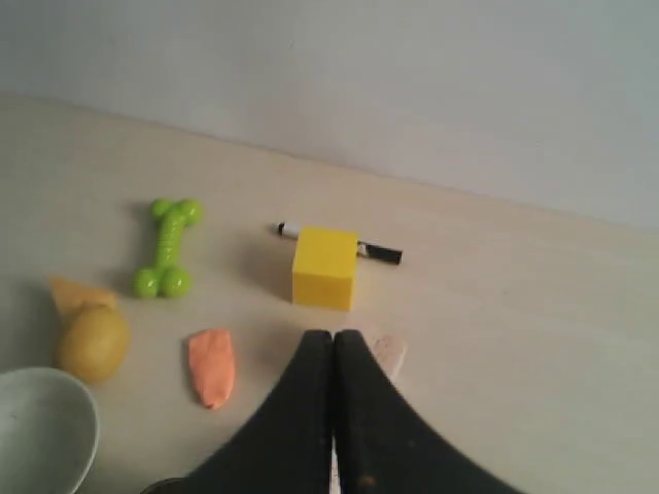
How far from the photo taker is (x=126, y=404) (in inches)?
17.93

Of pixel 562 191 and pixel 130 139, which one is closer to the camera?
pixel 562 191

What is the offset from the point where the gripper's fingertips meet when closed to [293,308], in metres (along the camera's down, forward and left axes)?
(0.052, 0.414, 0.037)

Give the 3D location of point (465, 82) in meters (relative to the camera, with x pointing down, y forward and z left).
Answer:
(-0.157, 0.558, -0.151)

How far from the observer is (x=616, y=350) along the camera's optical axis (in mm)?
518

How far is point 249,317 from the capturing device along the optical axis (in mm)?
524

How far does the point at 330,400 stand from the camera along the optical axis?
9.5 cm

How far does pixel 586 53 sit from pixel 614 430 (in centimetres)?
35.5

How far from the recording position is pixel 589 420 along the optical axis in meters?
0.467

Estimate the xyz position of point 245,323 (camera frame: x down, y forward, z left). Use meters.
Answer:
(0.099, 0.518, 0.084)

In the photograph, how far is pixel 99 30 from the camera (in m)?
0.655

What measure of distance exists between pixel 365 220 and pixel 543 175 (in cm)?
22.0

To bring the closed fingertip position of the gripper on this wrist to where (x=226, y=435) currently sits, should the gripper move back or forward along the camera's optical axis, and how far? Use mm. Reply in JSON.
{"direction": "forward", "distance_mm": 322}

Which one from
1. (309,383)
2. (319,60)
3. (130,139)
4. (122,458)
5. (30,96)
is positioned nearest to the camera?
(309,383)

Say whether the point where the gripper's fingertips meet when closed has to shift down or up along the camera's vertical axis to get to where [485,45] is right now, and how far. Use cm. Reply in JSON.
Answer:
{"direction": "up", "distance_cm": 21.9}

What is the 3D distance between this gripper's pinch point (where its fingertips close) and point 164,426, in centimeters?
38.2

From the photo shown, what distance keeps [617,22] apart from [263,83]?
0.386m

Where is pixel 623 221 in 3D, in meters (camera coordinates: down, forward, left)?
(-0.006, 0.629, -0.363)

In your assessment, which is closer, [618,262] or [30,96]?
[618,262]

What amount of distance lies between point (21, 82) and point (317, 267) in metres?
0.583

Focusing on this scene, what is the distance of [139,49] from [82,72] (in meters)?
0.116

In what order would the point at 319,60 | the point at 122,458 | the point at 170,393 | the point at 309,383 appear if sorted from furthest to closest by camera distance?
1. the point at 319,60
2. the point at 170,393
3. the point at 122,458
4. the point at 309,383

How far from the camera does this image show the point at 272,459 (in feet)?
0.222

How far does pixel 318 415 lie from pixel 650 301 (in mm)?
600

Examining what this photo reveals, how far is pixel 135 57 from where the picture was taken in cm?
66.9

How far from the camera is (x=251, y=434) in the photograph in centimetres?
7.4
